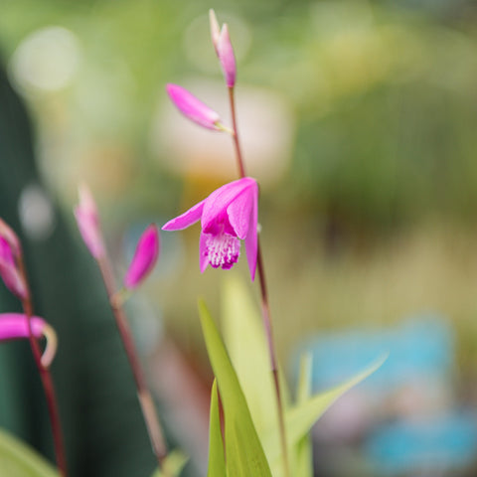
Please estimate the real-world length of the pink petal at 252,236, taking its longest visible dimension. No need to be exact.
3 centimeters.

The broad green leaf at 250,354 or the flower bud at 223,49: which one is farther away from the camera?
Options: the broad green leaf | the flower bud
the broad green leaf

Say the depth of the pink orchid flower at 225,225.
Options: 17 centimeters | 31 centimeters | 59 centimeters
31 centimeters

